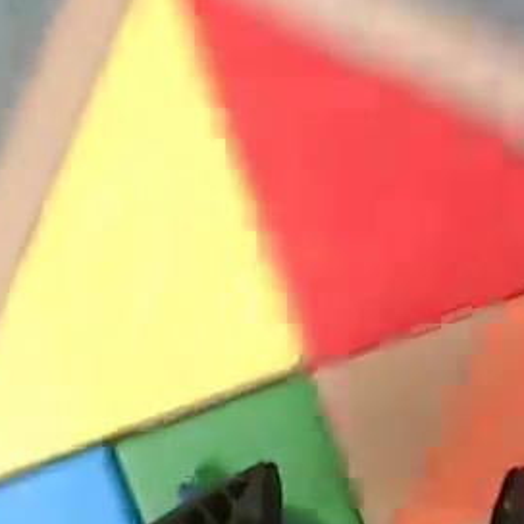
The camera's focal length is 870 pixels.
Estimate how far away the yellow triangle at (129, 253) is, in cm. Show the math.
True size ≈ 4.5 cm
Edge pixels: (41, 217), (287, 319)
Size in pixels = √((287 - 41)² + (319 - 217)²) = 266 px
Depth = focal length · true size / size in pixels = 870 · 4.5 / 266 = 14.7 cm
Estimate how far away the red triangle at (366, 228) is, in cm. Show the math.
True size ≈ 4.6 cm
Edge pixels: (307, 343), (433, 101)
Size in pixels = √((433 - 307)² + (343 - 101)²) = 273 px
Depth = focal length · true size / size in pixels = 870 · 4.6 / 273 = 14.7 cm
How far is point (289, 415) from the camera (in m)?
0.15
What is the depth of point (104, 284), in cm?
14.8
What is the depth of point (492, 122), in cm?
14.7
